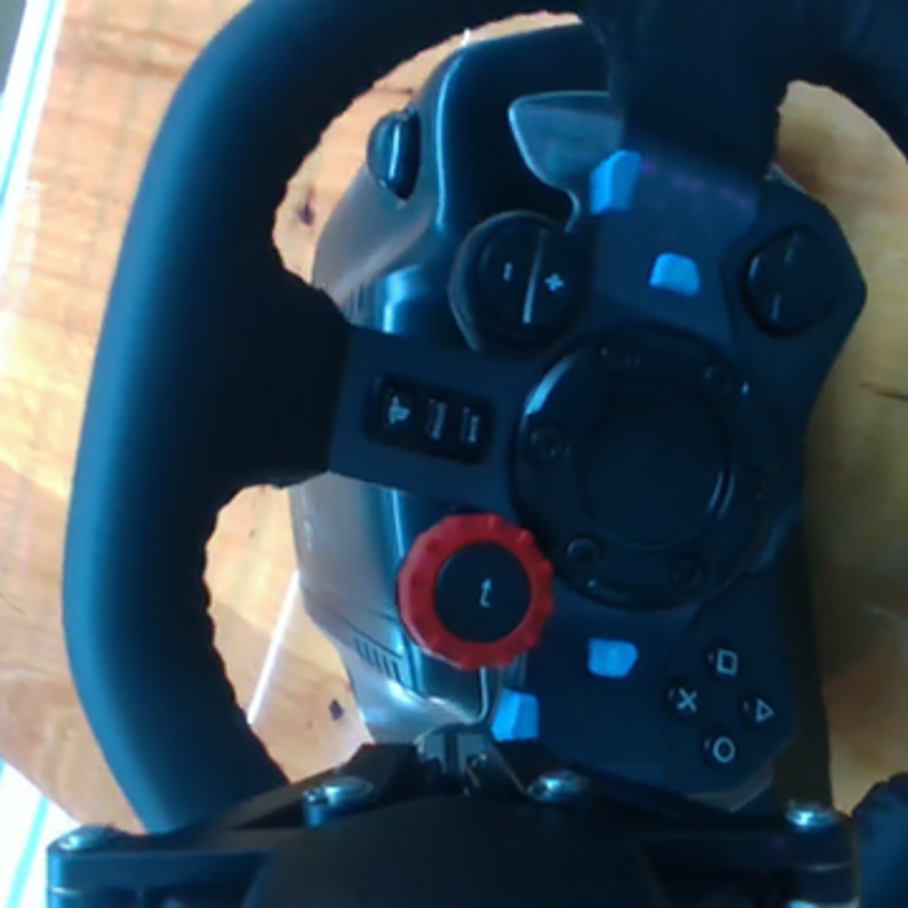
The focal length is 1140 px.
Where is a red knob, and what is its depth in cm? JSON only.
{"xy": [477, 571], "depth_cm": 25.2}
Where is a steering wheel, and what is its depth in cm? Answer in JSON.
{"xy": [238, 369], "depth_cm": 22.3}
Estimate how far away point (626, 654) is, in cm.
27.6
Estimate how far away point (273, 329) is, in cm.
22.7
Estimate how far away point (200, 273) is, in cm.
21.4
